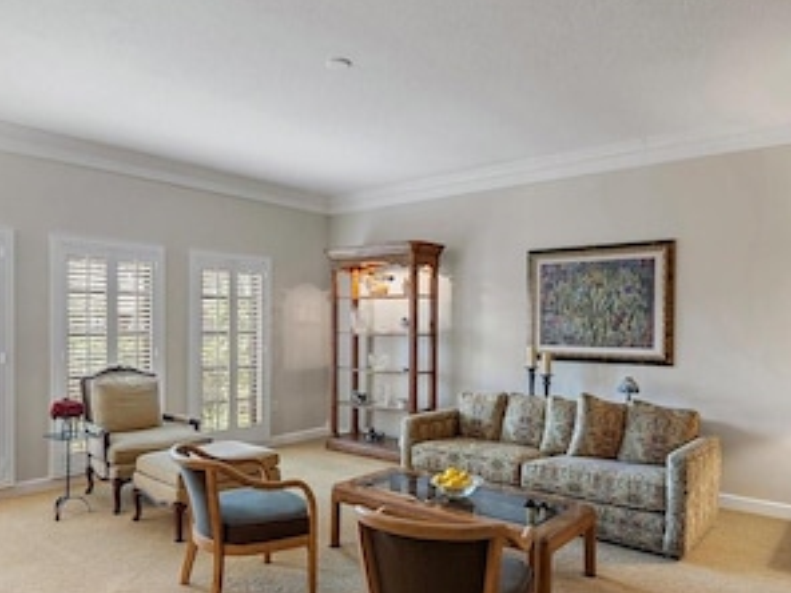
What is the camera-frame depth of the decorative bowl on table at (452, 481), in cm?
348.8
